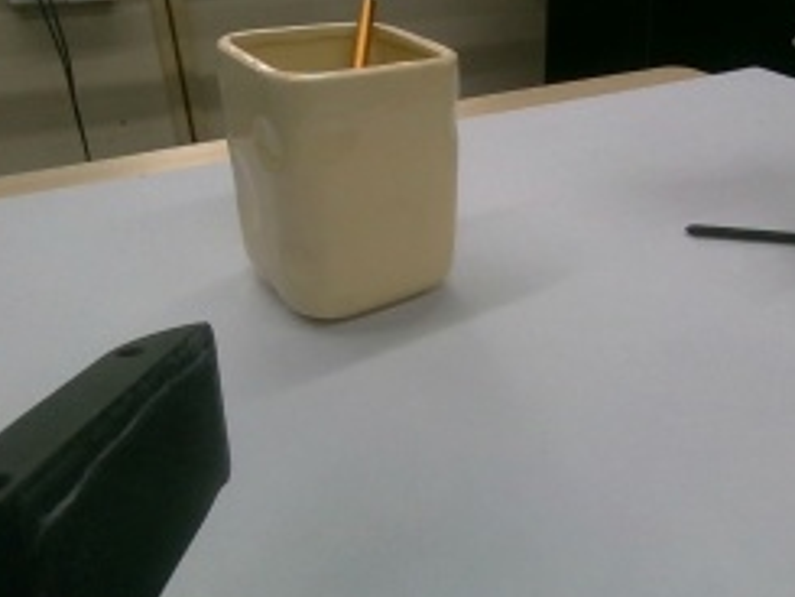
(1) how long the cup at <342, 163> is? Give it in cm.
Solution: 13.7 cm
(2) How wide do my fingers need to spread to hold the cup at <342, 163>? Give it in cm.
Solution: 9.4 cm
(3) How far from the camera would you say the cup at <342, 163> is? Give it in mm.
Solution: 269 mm
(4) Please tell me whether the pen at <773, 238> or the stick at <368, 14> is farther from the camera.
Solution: the pen
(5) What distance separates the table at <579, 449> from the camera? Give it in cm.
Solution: 25.3 cm
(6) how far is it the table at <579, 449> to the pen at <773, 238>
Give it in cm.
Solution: 21.5 cm
